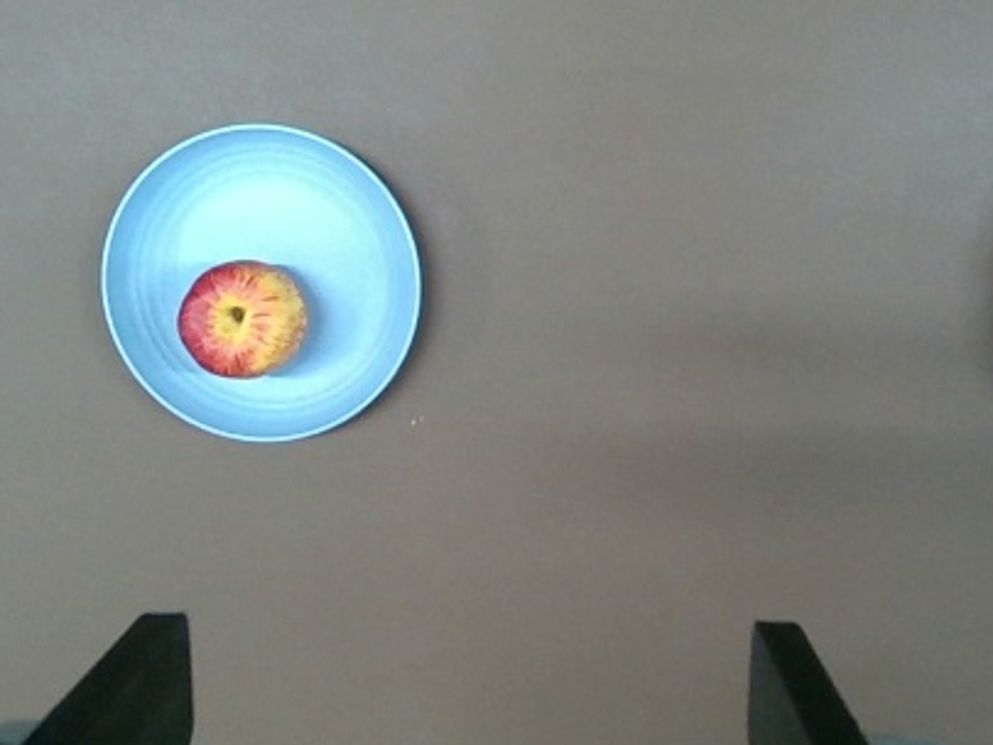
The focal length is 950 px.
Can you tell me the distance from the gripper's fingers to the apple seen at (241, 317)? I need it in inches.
16.8 in
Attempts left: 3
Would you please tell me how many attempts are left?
There are 3 attempts left.
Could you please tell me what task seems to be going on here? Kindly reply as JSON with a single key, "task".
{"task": "picking up or placing an apple on a plate"}
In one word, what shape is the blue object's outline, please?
Round
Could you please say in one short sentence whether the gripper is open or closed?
The gripper is open.
